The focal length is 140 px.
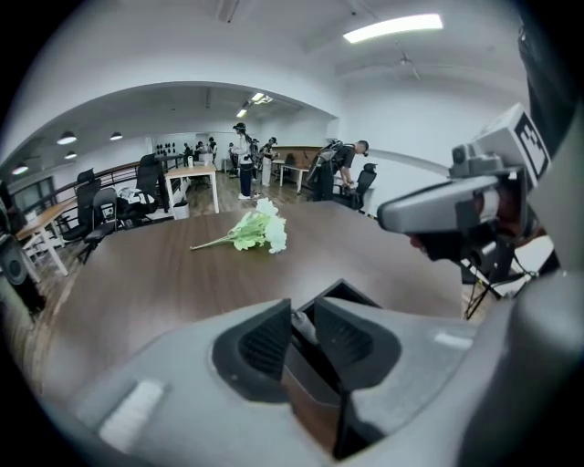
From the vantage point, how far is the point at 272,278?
0.946 ft

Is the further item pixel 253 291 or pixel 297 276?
pixel 297 276

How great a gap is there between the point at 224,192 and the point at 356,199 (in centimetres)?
299.1

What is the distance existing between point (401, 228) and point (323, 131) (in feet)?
13.907

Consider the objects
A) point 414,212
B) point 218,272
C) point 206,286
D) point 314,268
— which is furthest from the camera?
point 314,268

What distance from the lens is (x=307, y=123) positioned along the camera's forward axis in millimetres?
3560

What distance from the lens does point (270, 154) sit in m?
3.409

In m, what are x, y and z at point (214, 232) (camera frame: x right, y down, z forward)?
(-0.271, 0.002, 0.412)

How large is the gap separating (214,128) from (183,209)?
196.11 inches

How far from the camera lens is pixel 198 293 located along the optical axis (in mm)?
223

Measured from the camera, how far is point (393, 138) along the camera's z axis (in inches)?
79.41

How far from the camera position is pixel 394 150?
209.9cm

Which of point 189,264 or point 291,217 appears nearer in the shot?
point 189,264

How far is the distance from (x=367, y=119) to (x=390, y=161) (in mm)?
1058

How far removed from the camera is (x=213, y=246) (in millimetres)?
351

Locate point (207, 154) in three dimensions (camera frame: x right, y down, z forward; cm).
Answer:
(-270.8, -231.7, 339.7)

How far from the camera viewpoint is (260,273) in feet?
0.973

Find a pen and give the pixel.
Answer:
(302, 326)
